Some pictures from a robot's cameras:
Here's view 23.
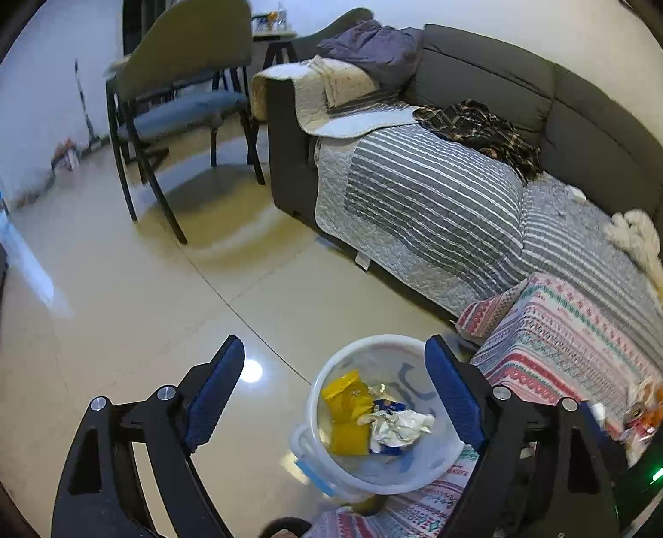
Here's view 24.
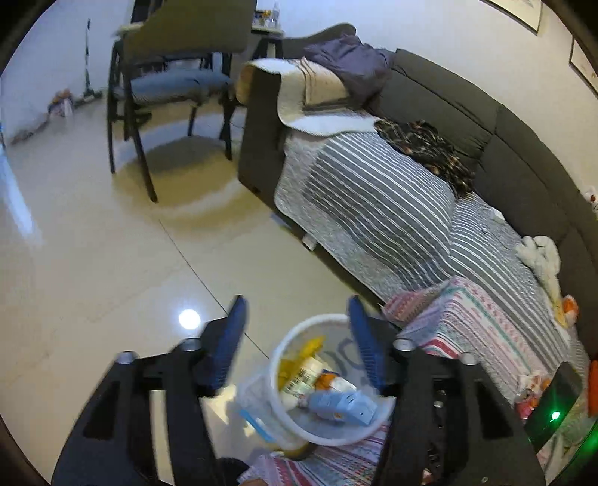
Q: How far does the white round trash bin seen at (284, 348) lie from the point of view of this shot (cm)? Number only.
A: 26.4
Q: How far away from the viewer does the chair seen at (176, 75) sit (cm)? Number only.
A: 62.8
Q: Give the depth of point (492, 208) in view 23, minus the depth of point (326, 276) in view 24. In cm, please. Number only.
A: -30.0
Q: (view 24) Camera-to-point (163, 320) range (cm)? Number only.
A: 51.5
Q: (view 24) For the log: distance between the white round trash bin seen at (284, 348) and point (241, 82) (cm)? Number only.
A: 81.1
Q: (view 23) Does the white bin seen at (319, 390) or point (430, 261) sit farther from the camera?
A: point (430, 261)
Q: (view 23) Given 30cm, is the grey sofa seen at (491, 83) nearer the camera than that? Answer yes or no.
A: no
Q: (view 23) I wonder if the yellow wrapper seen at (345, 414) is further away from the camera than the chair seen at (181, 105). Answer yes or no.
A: no
